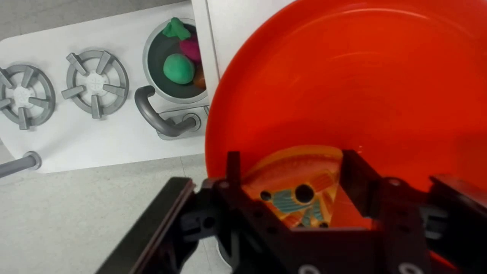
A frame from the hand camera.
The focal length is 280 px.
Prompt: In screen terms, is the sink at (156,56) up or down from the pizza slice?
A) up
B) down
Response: A

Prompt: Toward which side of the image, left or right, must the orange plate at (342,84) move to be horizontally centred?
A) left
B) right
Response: A

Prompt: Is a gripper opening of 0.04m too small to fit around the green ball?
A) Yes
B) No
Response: A

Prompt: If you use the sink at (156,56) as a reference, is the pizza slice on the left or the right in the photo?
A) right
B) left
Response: A

